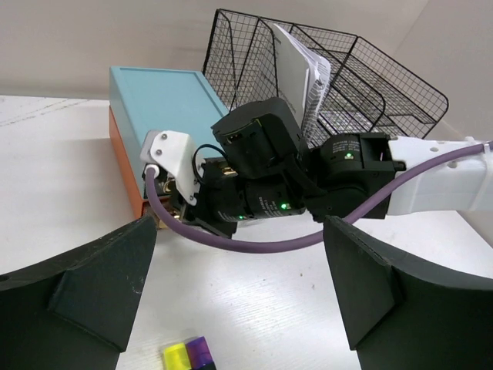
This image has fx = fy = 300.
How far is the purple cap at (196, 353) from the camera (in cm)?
34.3
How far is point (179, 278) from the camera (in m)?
0.437
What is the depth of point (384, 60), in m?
0.920
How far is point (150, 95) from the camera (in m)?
0.467
